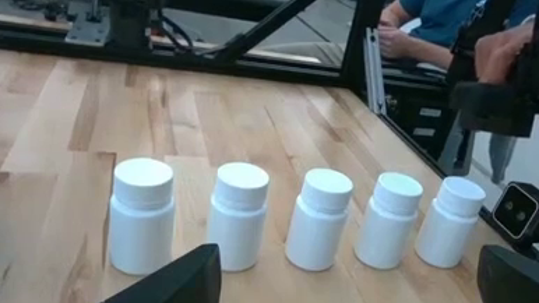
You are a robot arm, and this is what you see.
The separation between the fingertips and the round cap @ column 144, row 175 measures 206 mm.
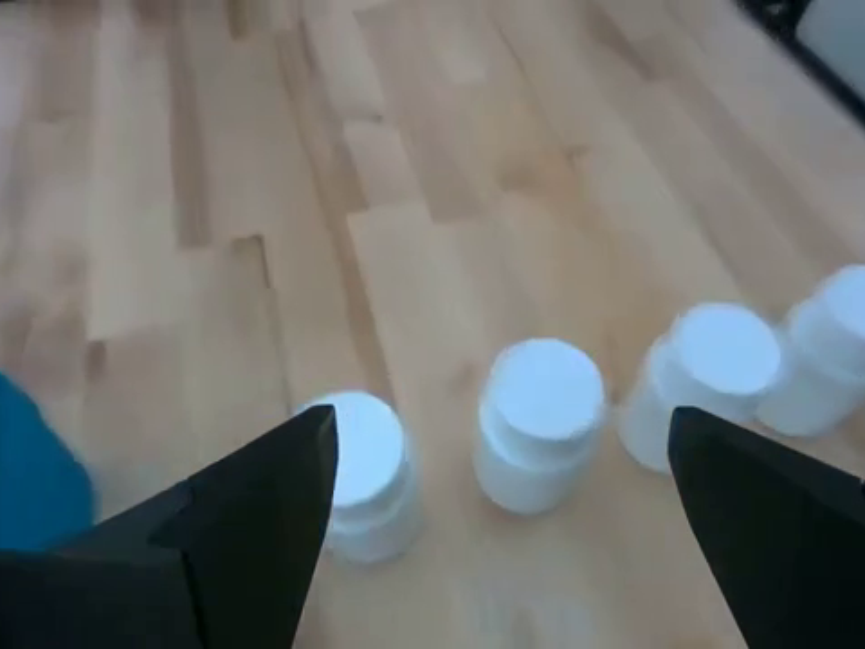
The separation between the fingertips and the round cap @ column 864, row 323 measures 169 mm.
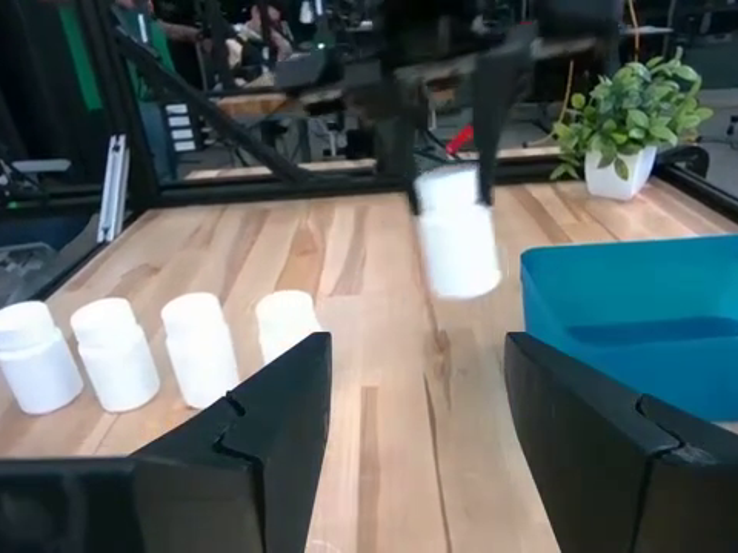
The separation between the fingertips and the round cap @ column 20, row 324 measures 327 mm.
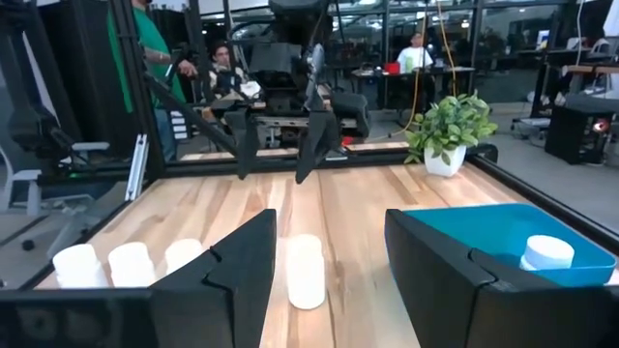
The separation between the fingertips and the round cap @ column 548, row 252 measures 285 mm.
